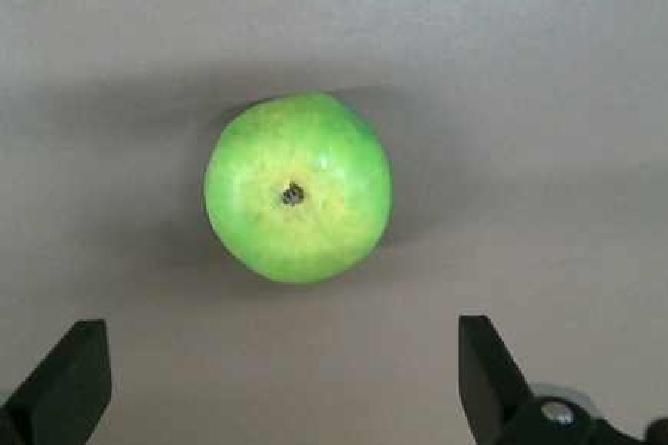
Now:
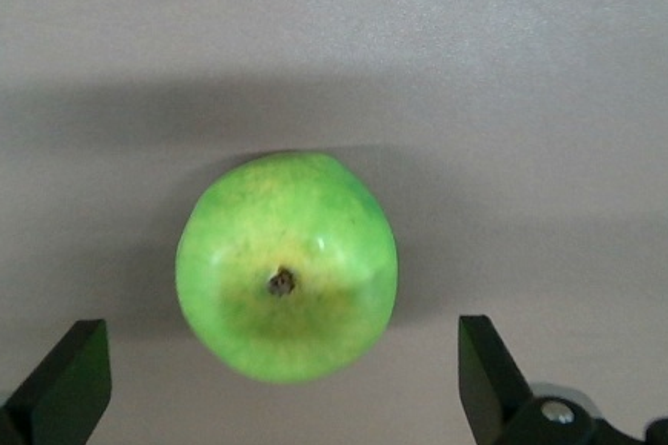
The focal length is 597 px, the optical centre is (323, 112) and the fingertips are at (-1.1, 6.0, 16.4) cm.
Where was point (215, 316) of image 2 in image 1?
[240, 226]
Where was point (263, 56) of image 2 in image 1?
[268, 14]
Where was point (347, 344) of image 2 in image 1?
[350, 243]
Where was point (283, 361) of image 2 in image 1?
[298, 260]
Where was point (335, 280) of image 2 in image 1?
[337, 189]
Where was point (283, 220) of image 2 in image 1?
[291, 143]
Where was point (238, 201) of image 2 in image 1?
[253, 130]
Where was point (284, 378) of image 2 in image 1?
[300, 275]
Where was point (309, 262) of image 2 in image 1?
[314, 176]
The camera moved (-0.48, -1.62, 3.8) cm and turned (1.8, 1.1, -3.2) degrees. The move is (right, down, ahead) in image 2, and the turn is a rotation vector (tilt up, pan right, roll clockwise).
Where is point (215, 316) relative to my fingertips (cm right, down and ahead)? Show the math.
In image 1: (240, 226)
Lens distortion: small
Without the rotation = (240, 226) rotated by (-1.8, -1.1, 3.2) degrees = (221, 241)
Shift in y = 241 - 316 = -75 px
Pixels from centre = 241 - 112 = 129 px
Depth = (focal length * move down - pixels from centre * move ahead) / shift = (597 * (-1.62) - 129 * 3.8) / (-75) = (-967.14 - 490.2) / (-75) = -1457.34 / (-75) = 19.4 cm
Right of the camera = (x - centre x) * depth / focal length = (215 - 323) * 19.4 / 597 = -3.5 cm
Down from the camera = (y - centre y) * depth / focal length = (316 - 112) * 19.4 / 597 = 6.6 cm
Offset = (right, down, depth) - fingertips = (-3.5, 6.6, 19.4) - (-1.1, 6.0, 16.4) = (-2.4, 0.6, 3.0) cm
Between the fingers? no
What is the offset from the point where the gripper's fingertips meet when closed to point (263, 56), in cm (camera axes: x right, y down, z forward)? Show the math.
In image 1: (268, 14)
Lens distortion: small
Without the rotation = (268, 14) rotated by (-1.8, -1.1, 3.2) degrees = (262, 30)
Shift in y = 30 - 56 = -26 px
Pixels from centre = 30 - 112 = -82 px
Depth = (focal length * move down - pixels from centre * move ahead) / shift = (597 * (-1.62) - (-82) * 3.8) / (-26) = (-967.14 - (-311.6)) / (-26) = -655.54 / (-26) = 25.2 cm
Right of the camera = (x - centre x) * depth / focal length = (263 - 323) * 25.2 / 597 = -2.5 cm
Down from the camera = (y - centre y) * depth / focal length = (56 - 112) * 25.2 / 597 = -2.4 cm
Offset = (right, down, depth) - fingertips = (-2.5, -2.4, 25.2) - (-1.1, 6.0, 16.4) = (-1.4, -8.4, 8.8) cm
Between the fingers? no
